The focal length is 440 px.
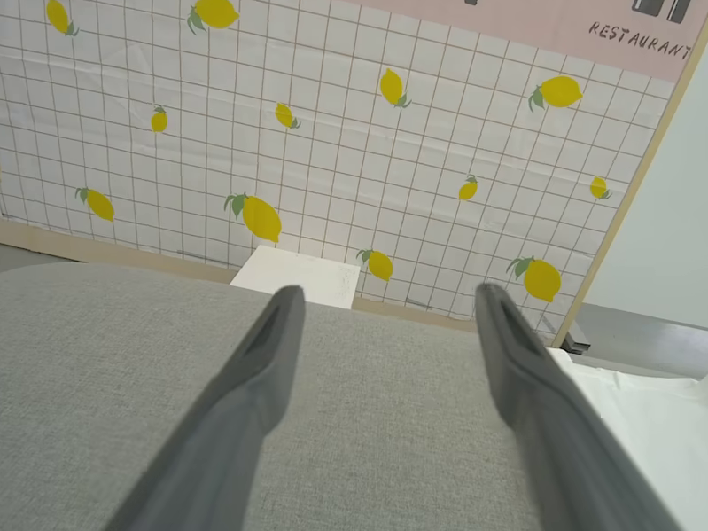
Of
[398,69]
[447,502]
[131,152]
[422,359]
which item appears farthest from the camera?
[131,152]

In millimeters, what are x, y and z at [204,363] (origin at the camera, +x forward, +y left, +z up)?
(306, 104, -68)

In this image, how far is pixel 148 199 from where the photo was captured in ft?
2.890

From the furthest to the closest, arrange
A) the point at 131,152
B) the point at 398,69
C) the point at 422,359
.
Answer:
the point at 131,152
the point at 398,69
the point at 422,359

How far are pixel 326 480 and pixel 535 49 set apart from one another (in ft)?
2.322

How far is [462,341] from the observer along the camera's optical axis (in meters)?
0.384

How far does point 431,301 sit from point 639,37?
57.8cm

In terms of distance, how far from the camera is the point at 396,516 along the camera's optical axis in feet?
0.741

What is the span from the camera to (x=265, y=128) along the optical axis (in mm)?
789

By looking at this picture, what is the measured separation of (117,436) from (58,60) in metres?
0.799

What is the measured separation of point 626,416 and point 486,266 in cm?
55.5

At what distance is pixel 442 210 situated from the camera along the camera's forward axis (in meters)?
0.821

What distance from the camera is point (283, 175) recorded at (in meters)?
0.827

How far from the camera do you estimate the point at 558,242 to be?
0.819 m

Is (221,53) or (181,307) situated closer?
(181,307)

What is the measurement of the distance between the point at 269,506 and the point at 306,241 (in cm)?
68.7

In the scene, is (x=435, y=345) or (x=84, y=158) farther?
(x=84, y=158)

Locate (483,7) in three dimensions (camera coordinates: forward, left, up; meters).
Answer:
(0.664, -0.199, 0.400)

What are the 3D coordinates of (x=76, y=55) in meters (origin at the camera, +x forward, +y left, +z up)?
(0.766, 0.483, 0.367)

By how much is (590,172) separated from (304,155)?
0.512 metres

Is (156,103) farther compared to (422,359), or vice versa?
(156,103)

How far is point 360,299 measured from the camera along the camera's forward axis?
0.929m

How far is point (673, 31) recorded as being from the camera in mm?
643
